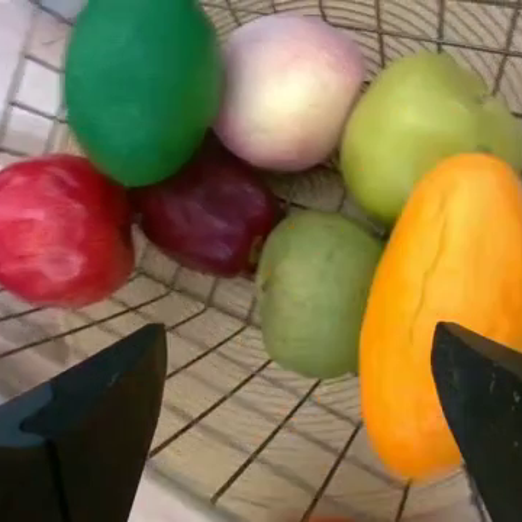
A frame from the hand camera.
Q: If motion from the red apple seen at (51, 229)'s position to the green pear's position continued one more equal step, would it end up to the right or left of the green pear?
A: Right
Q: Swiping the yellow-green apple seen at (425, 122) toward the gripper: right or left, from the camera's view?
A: Left
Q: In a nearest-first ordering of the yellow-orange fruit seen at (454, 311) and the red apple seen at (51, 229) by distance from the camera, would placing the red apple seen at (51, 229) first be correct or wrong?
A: Wrong
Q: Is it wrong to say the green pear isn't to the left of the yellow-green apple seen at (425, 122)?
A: Yes
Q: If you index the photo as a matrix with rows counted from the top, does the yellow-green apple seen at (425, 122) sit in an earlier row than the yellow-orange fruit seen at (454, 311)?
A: Yes
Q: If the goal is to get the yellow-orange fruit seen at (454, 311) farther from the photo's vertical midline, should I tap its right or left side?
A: Left
